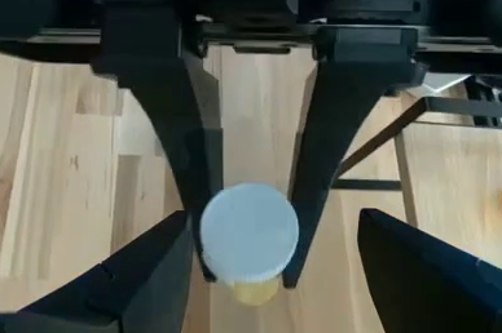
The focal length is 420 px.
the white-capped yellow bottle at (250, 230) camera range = 4.3 inches
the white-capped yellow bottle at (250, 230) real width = 1.0 inches
